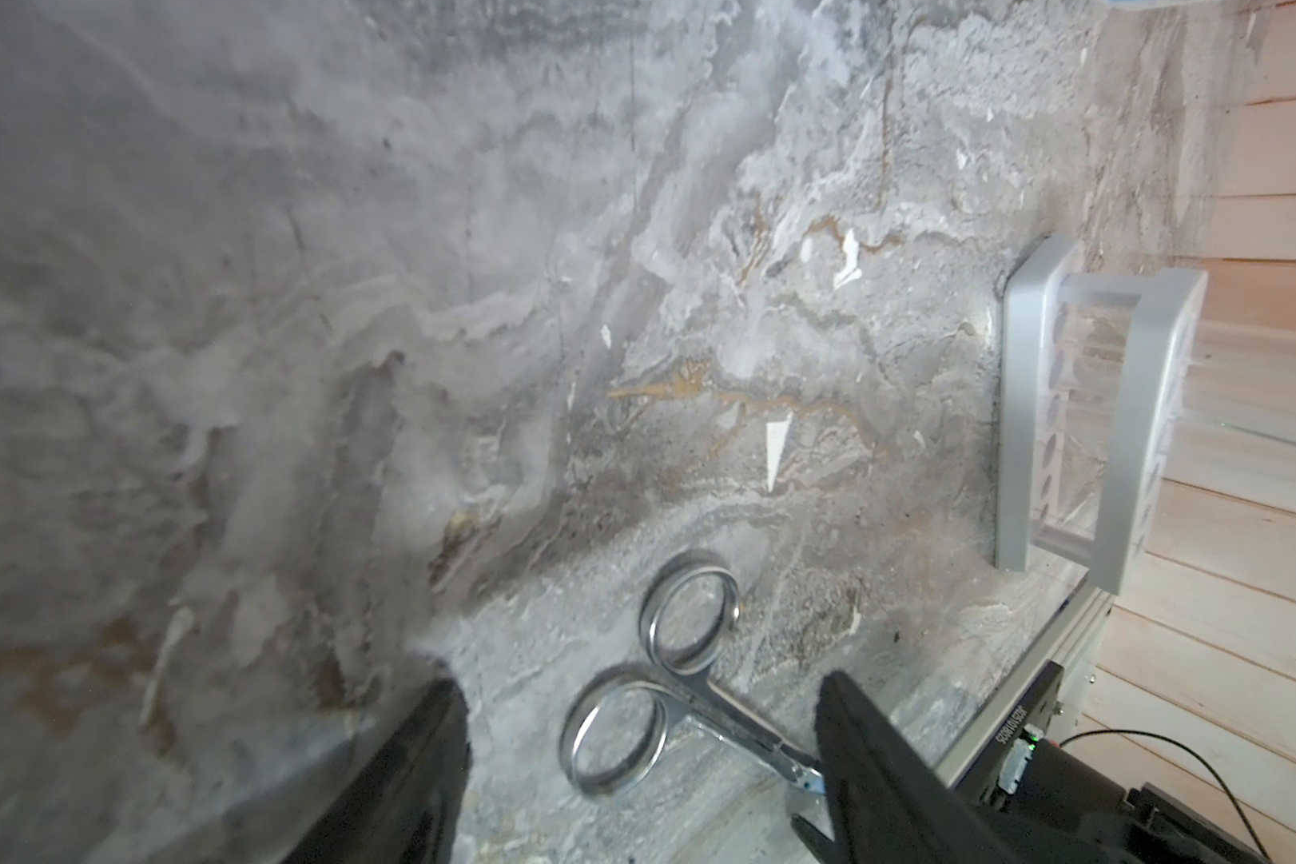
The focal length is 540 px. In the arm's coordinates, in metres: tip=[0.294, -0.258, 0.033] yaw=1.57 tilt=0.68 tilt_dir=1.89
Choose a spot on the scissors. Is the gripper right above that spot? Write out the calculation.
Scissors: pixel (674, 678)
Spot straight below the gripper: (570, 641)
Error right in the image ≈ 0.030 m
Error up in the image ≈ -0.025 m
Image right, in the arm's axes = (cos(yaw), sin(yaw)) = (cos(1.57), sin(1.57)) = (0.001, 1.000)
Image up, in the arm's axes = (-sin(yaw), cos(yaw)) = (-1.000, 0.001)
Move = error right * image right + error up * image up = 0.030 * (0.001, 1.000) + (-0.025) * (-1.000, 0.001) = (0.025, 0.030) m
Target = tip + move = (0.294, -0.258) + (0.025, 0.030) = (0.319, -0.228) m
Distance to move = sqrt(0.025^2 + 0.030^2) = 0.039 m
Lined up (within 0.02 m)? 0.039 >= 0.02, so no
